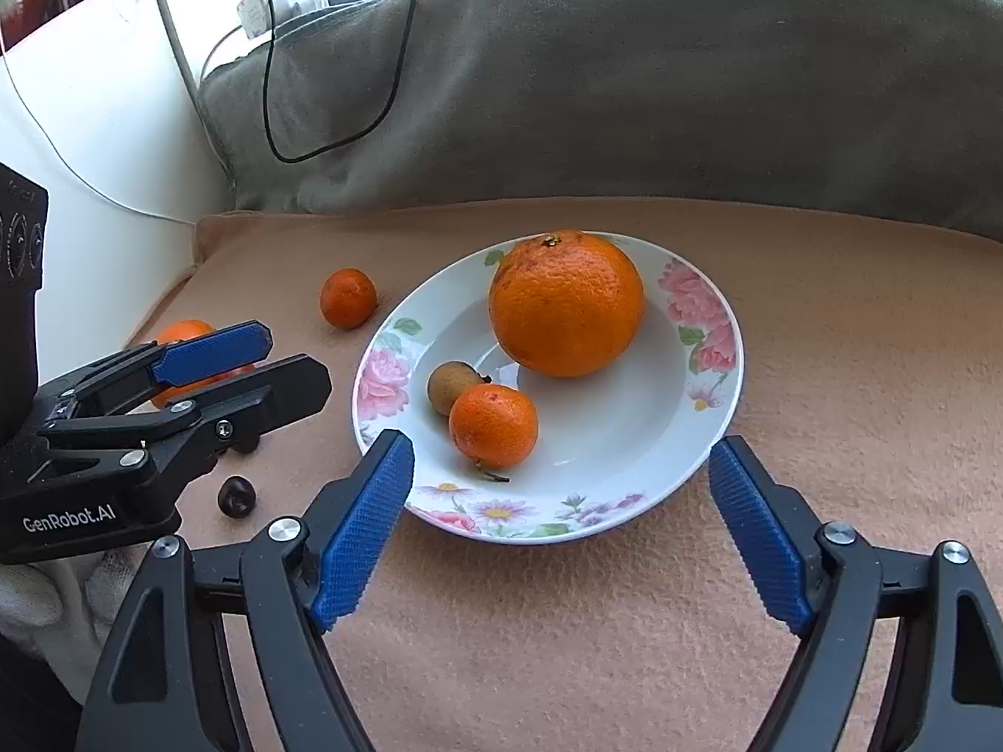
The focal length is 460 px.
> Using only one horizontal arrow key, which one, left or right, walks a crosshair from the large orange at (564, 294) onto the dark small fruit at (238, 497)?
left
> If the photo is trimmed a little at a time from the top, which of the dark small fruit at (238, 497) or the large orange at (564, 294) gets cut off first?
the large orange
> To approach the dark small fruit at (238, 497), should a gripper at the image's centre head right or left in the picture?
left
